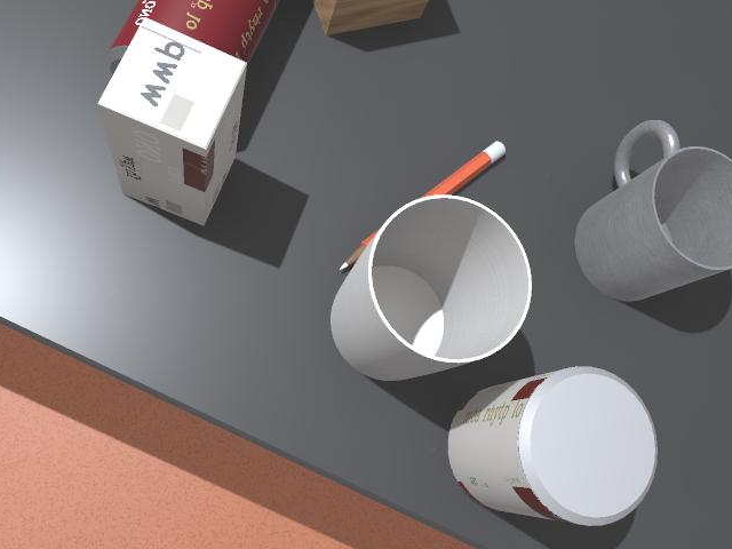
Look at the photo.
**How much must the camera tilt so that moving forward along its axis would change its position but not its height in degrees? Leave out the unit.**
71

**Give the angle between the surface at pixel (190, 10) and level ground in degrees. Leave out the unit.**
2

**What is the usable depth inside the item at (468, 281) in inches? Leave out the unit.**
5

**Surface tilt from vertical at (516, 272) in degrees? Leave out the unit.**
0

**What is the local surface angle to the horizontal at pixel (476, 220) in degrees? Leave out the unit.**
90

